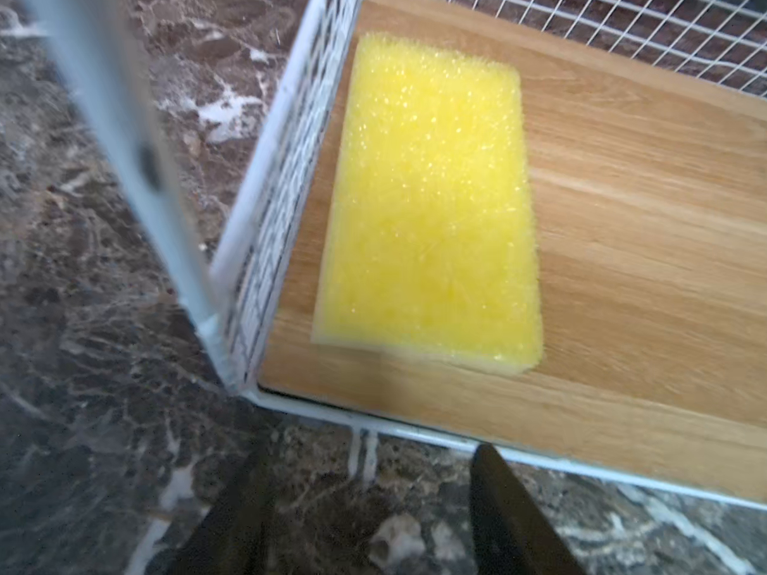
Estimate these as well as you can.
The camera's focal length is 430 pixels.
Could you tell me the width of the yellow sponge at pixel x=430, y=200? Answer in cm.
7.1 centimeters.

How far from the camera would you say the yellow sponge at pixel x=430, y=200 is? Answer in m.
0.145 meters.

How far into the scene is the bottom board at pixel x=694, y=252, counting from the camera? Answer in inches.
7.1 inches.

